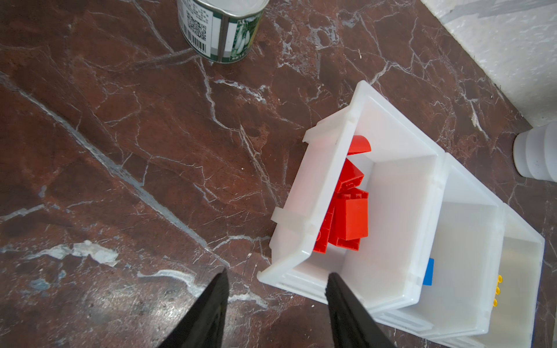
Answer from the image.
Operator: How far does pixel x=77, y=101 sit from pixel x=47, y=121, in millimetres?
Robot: 25 millimetres.
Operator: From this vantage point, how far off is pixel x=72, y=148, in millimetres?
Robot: 155 millimetres.
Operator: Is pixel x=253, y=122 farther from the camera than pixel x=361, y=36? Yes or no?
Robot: No.
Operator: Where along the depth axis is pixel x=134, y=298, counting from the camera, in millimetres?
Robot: 166 millimetres.
